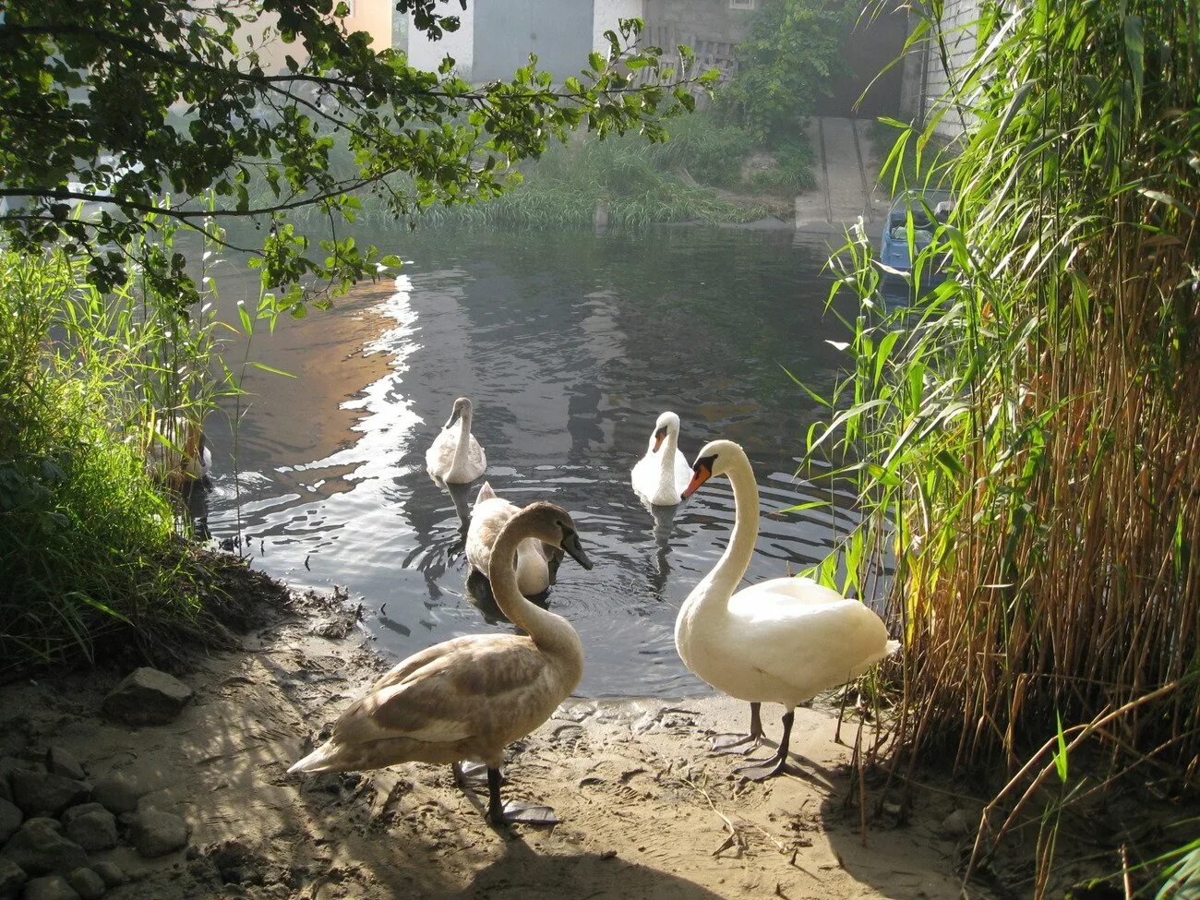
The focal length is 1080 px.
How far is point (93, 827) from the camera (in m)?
3.378
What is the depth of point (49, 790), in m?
3.451
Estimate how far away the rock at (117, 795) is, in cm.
358.8
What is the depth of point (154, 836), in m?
3.455
